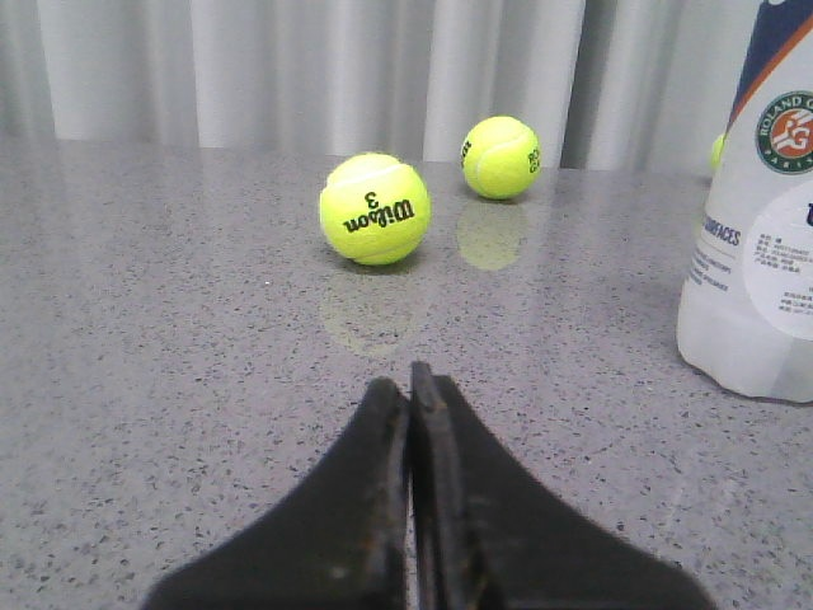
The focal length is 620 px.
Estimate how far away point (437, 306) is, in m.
0.35
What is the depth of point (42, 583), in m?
0.18
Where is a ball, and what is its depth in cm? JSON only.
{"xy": [374, 200], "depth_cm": 36.0}
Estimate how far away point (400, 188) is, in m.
0.37
